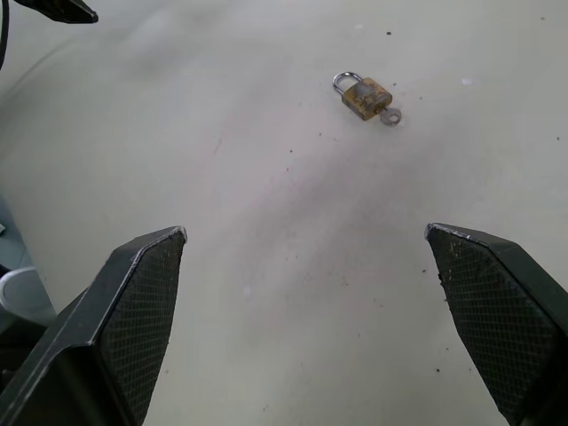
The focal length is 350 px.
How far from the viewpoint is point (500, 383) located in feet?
0.228

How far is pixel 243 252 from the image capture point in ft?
0.640

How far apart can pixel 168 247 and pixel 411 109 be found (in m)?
0.183

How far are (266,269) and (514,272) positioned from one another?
5.16 inches

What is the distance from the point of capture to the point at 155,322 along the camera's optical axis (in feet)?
0.249

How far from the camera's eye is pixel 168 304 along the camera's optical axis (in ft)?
0.276

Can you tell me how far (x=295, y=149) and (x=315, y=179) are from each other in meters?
0.028

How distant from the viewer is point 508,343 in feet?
0.221

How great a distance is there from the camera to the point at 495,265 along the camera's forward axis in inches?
2.82

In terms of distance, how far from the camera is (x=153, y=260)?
7.7cm

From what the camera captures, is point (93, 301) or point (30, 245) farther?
point (30, 245)

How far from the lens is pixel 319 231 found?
19.1cm

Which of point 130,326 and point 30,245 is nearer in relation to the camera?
point 130,326

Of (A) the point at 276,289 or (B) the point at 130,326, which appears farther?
(A) the point at 276,289

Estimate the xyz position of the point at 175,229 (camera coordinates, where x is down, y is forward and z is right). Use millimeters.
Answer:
(4, 93, -28)

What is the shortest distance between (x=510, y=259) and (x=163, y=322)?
0.250 ft

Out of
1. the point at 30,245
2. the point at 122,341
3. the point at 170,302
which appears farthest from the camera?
the point at 30,245

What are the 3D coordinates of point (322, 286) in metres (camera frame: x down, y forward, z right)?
(0.036, 0.173, 0.022)

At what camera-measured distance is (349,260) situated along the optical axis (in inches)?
6.94

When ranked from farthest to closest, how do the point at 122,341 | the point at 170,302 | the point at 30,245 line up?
the point at 30,245 > the point at 170,302 > the point at 122,341

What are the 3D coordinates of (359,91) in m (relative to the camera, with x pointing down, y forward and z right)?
(-0.077, 0.220, 0.051)

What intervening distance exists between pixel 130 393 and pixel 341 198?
15.4 cm

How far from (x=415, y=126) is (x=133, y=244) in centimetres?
18.3
